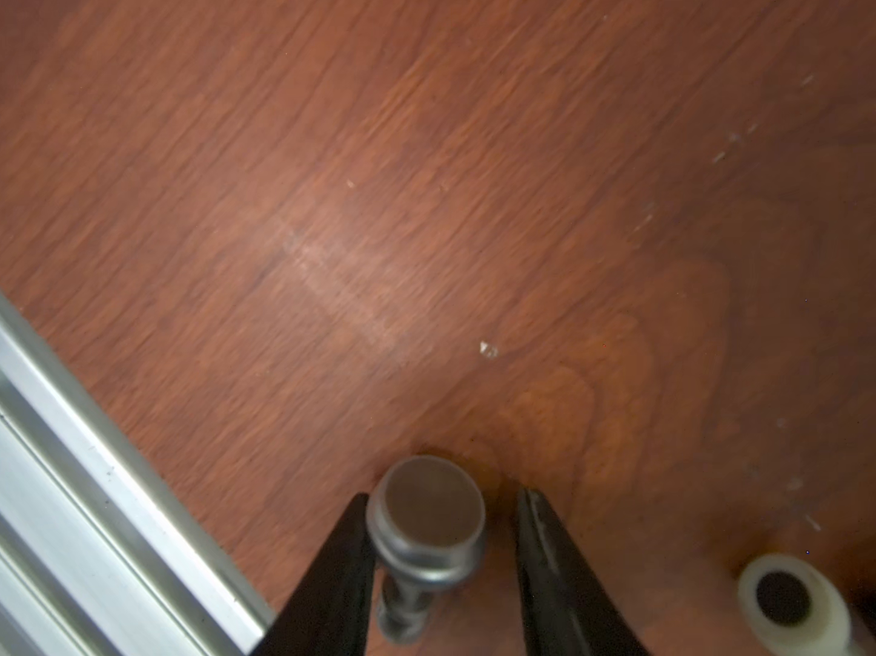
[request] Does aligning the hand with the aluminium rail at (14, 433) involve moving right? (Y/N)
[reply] N
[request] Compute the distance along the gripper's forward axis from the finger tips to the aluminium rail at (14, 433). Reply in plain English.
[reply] To be level with the aluminium rail at (14, 433), the gripper must still advance 0.018 m.
